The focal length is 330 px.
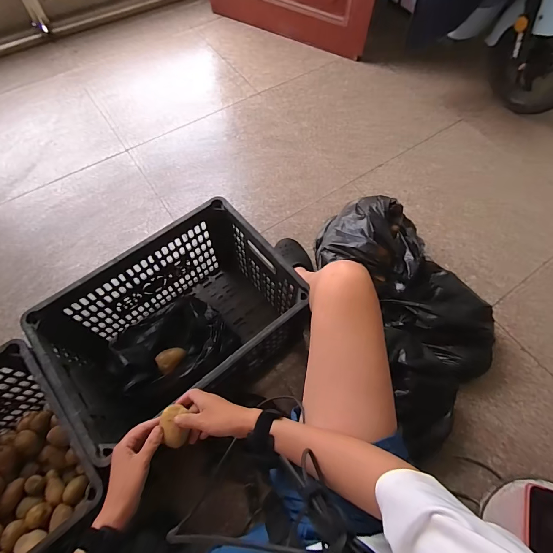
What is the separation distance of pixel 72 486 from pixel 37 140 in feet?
3.817

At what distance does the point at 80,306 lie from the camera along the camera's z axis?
70.3 centimetres

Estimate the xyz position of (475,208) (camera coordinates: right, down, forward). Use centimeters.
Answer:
(68.0, -23.1, 112.7)

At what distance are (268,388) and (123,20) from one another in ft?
5.825

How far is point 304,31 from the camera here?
1500 mm

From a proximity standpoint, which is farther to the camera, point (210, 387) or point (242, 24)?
point (242, 24)

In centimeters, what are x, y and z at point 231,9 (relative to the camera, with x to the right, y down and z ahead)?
(-21.1, -125.4, 155.6)

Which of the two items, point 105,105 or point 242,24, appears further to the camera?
point 242,24

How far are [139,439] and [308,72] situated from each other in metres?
1.515

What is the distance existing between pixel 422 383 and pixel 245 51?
1556 mm

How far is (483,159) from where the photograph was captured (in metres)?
1.238

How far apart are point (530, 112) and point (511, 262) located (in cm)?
69.9

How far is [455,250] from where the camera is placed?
104.6 cm

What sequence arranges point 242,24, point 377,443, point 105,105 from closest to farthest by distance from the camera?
point 377,443, point 105,105, point 242,24

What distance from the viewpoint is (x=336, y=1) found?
4.417 ft

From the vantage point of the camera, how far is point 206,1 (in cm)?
159.9

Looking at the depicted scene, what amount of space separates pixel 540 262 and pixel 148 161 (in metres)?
1.352

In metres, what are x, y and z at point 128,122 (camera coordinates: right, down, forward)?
(-0.564, -0.585, 1.257)

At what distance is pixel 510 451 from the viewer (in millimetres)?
791

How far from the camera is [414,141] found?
1.252 metres

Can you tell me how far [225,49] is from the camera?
5.001 ft

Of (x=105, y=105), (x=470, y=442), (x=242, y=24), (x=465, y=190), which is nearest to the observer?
(x=470, y=442)

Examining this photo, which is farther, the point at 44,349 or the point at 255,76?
the point at 255,76
